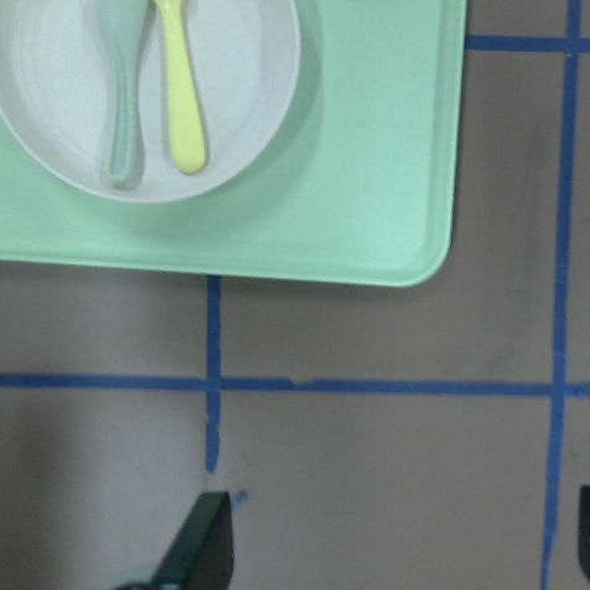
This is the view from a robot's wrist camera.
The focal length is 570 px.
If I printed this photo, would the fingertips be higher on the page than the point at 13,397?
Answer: no
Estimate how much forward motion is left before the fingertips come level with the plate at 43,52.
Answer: 23.9 centimeters
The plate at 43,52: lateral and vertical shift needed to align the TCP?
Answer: left: 22.5 centimeters, up: 19.8 centimeters
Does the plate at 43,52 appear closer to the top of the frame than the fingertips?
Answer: yes
